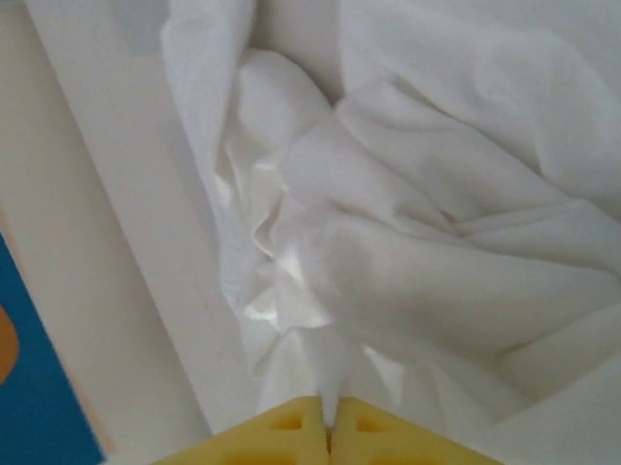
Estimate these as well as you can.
> Find the distance between the surface at column 25, row 416 and the camera. Report lengths in centimeters. Format: JSON
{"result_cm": 63.3}
> How much is the distance from the surface at column 308, row 222 to the surface at column 120, row 334 in centimeters? Format: JSON
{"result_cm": 60.6}
> Check whether the surface at column 155, row 408 lies at a greater depth than the surface at column 308, row 222. Format: JSON
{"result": true}
